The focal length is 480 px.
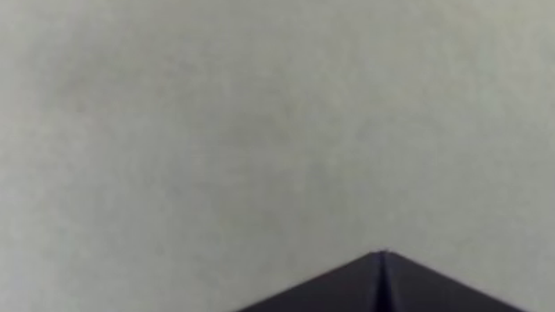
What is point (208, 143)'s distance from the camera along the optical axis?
0.606ft

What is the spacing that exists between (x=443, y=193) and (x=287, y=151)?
0.228 ft

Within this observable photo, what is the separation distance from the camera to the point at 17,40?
17.7 cm

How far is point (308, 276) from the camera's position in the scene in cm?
18.5

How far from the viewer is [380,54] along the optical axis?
0.648 feet

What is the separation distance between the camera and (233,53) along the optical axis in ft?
0.620

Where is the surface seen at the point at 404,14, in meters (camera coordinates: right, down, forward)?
(0.055, -0.063, 0.201)

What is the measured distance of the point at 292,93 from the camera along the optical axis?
0.626ft

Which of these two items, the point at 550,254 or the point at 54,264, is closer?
the point at 54,264

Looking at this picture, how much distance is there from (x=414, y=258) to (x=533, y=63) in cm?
11.5

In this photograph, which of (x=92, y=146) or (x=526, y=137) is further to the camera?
(x=526, y=137)

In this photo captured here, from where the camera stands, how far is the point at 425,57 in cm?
20.0

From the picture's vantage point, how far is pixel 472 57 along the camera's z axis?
20.4 cm

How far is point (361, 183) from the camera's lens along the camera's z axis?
0.192 metres

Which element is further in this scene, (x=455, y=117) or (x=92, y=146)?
(x=455, y=117)

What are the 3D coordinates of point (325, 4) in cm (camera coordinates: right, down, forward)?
(1.9, -6.4, 19.6)

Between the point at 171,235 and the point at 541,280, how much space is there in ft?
0.559

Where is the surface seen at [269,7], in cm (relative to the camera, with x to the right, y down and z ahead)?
(-0.5, -6.1, 19.3)

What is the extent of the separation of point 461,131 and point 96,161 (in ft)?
0.506

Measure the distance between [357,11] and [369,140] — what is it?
5.6 cm
